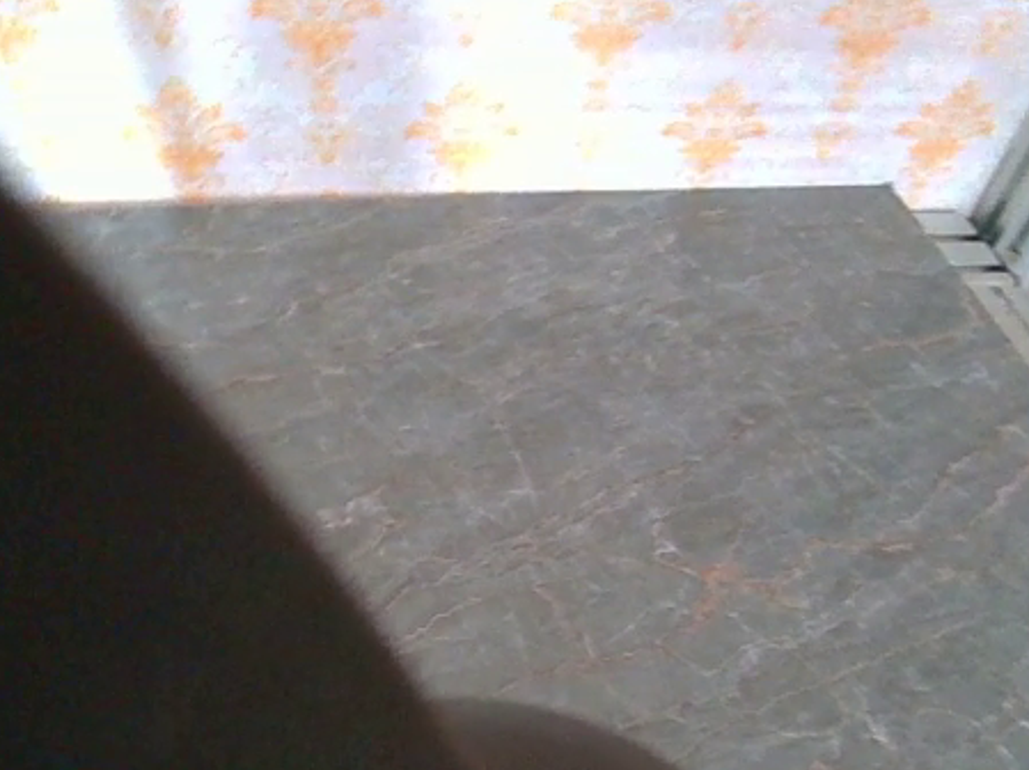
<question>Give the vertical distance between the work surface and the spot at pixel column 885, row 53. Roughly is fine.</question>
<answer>8cm</answer>
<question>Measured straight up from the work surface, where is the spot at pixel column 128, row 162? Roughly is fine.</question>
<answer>2cm</answer>
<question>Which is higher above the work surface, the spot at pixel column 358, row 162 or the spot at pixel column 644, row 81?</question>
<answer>The spot at pixel column 644, row 81</answer>
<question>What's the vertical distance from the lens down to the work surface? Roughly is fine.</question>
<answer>29cm</answer>
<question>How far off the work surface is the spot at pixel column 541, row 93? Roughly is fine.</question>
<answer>6cm</answer>
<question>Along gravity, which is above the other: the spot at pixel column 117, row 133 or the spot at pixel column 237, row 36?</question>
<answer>The spot at pixel column 237, row 36</answer>
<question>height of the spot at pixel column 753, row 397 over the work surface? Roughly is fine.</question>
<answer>0cm</answer>
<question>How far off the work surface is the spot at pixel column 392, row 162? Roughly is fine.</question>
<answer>2cm</answer>
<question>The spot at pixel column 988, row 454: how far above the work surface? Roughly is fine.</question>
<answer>0cm</answer>
